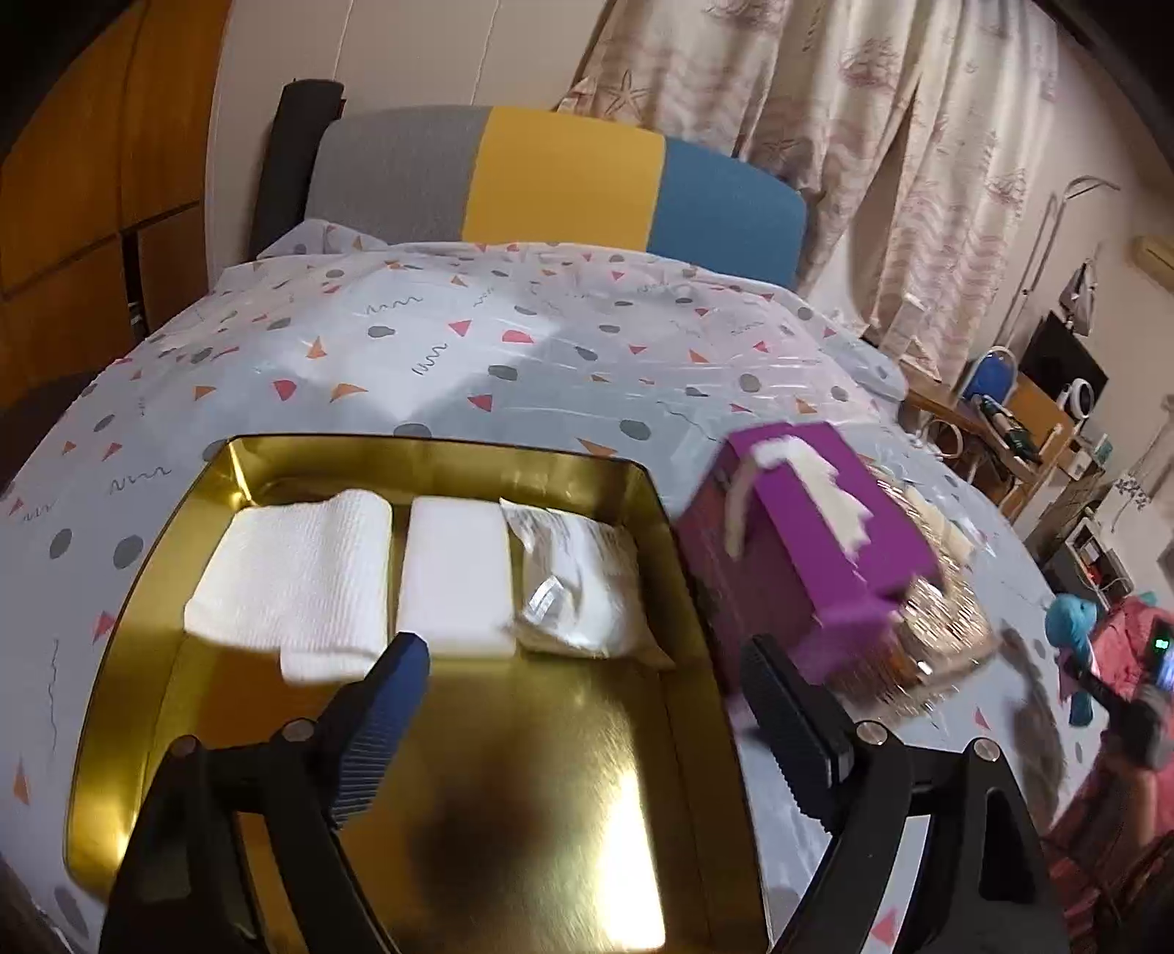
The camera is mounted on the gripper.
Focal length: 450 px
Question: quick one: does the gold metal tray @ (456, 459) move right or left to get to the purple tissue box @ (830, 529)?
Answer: right

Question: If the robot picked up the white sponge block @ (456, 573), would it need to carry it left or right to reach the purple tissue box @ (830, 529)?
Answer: right

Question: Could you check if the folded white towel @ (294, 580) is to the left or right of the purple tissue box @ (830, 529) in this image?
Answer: left

